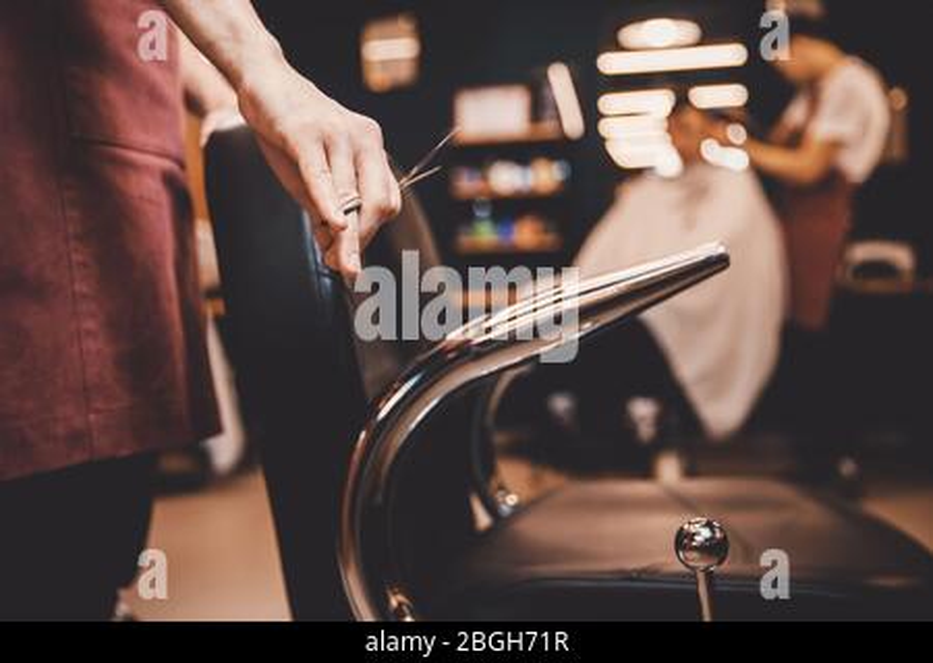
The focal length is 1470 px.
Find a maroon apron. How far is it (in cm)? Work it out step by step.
Location: (815, 241)
Edge pixels: (809, 330), (817, 96)
Apparent span = √((817 − 809)² + (330 − 96)²) = 234 px
Real span ≈ 65.6 cm
Depth = focal length × real span / apparent span = 1470 × 65.6 / 234 = 412.1 cm
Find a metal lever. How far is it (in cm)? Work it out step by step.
Location: (703, 556)
Edge pixels: (699, 519), (708, 620)
Apparent span = √((708 − 699)² + (620 − 519)²) = 101 px
Real span ≈ 8.0 cm
Depth = focal length × real span / apparent span = 1470 × 8.0 / 101 = 116.4 cm
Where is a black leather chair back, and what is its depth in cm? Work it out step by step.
Location: (316, 376)
Edge pixels: (245, 131), (345, 616)
Apparent span = √((345 − 245)² + (616 − 131)²) = 495 px
Real span ≈ 45.0 cm
Depth = focal length × real span / apparent span = 1470 × 45.0 / 495 = 133.6 cm
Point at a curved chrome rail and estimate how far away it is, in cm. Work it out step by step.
Location: (467, 369)
Edge pixels: (338, 543), (716, 245)
Apparent span = √((716 − 338)² + (543 − 245)²) = 481 px
Real span ≈ 40.2 cm
Depth = focal length × real span / apparent span = 1470 × 40.2 / 481 = 122.9 cm
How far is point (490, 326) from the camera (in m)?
1.218
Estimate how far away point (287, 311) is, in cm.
132.4
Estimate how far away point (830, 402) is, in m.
4.408
